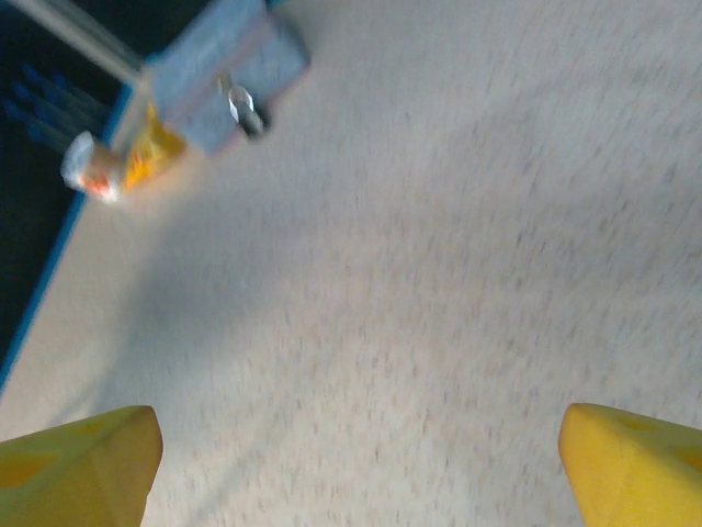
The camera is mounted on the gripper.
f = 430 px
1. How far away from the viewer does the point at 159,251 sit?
Maybe 0.519 m.
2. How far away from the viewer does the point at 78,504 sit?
Maybe 0.069 m.
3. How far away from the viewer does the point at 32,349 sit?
Maybe 0.619 m.
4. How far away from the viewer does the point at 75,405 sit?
Maybe 0.499 m.
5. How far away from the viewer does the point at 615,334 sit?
Maybe 0.229 m.
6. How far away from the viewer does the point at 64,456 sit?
Maybe 0.069 m.
